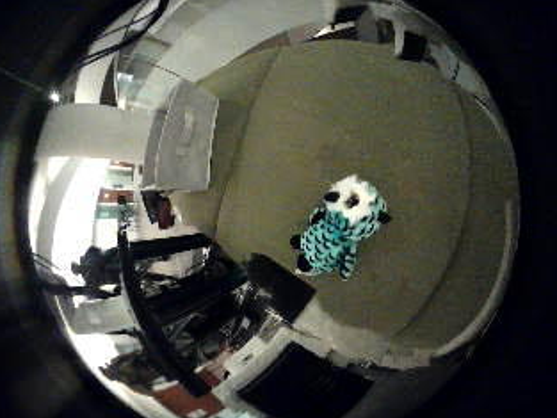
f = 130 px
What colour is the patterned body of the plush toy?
The plush toy's body is teal with black markings.
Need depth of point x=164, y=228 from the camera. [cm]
115.0 centimeters
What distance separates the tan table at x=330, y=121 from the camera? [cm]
22.0 centimeters
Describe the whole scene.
A round fisheye view shows a plush toy lying on a flat olive-brown surface. Dark mechanical-looking parts fill the lower left, and a bright room can be seen along the left side. The corners of the picture are black.
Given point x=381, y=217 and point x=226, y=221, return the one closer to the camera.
Point x=381, y=217
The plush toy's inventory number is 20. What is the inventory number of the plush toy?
The plush toy's inventory number is 20.
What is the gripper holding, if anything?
Nothing that can be seen.
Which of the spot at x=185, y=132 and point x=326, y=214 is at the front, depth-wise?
Point x=326, y=214
